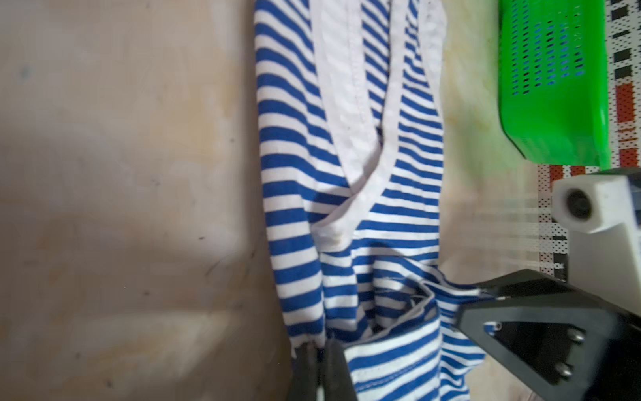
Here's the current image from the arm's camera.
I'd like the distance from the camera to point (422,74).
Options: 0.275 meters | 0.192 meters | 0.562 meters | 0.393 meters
0.192 meters

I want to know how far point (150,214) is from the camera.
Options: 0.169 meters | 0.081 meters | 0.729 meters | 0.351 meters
0.081 meters

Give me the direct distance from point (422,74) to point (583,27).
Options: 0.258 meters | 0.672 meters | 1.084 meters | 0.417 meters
0.258 meters

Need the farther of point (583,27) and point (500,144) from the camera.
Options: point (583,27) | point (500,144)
point (500,144)

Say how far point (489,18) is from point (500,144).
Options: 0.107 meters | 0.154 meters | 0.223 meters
0.154 meters

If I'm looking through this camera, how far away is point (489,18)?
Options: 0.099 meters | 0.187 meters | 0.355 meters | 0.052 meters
0.355 meters

